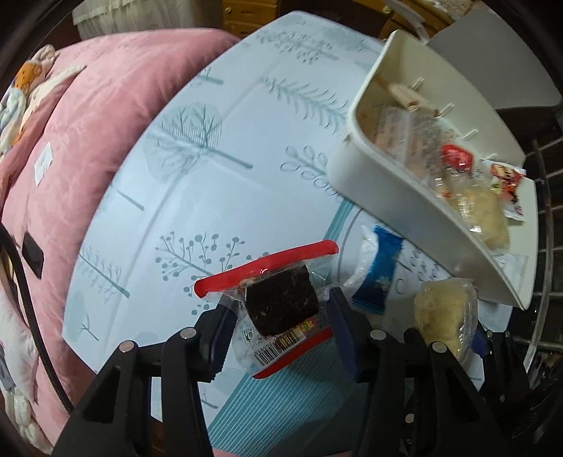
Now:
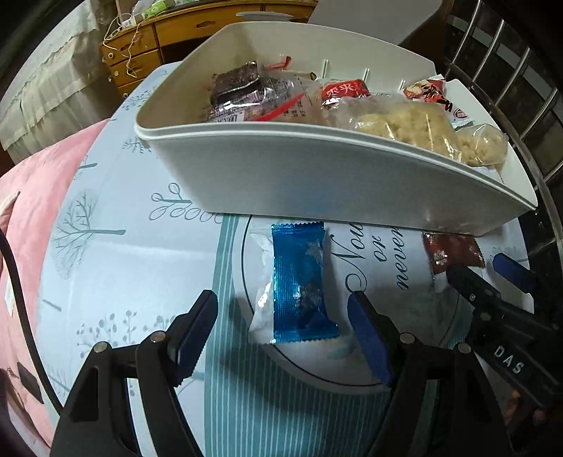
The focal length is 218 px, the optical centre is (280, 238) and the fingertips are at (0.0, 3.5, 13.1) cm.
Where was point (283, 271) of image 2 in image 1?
[377, 263]
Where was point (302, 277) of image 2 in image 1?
[384, 271]
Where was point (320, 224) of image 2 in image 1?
[402, 239]
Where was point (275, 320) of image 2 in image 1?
[358, 290]
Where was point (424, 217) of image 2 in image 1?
[455, 267]
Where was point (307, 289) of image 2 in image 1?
[384, 280]
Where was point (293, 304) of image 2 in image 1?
[373, 285]
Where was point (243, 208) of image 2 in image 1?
[361, 202]
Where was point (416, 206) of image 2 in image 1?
[455, 261]
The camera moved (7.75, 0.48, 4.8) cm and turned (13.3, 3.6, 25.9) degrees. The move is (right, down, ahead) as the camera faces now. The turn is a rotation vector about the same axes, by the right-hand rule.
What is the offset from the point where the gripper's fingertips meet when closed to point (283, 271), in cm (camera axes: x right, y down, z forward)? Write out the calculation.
Match in image 1: (377, 263)
Lens distortion: too large to triangulate
Estimated depth: about 12.1 cm
Right of the camera = (x - centre x) * depth / focal length = (283 - 280) * 12.1 / 218 = 0.2 cm
Down from the camera = (y - centre y) * depth / focal length = (271 - 238) * 12.1 / 218 = 1.8 cm
From the fingertips = (right, down, depth) - fingertips = (0.2, 1.8, 12.1) - (0.0, 3.5, 13.1) = (0.2, -1.7, -1.0) cm
Would the fingertips close on that exact spot? no
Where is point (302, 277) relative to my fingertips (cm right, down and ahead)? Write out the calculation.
Match in image 1: (384, 271)
Lens distortion: too large to triangulate
Estimated depth: about 12.1 cm
Right of the camera = (x - centre x) * depth / focal length = (302 - 280) * 12.1 / 218 = 1.2 cm
Down from the camera = (y - centre y) * depth / focal length = (277 - 238) * 12.1 / 218 = 2.2 cm
From the fingertips = (right, down, depth) - fingertips = (1.2, 2.2, 12.1) - (0.0, 3.5, 13.1) = (1.2, -1.3, -1.0) cm
Would the fingertips close on that exact spot? maybe
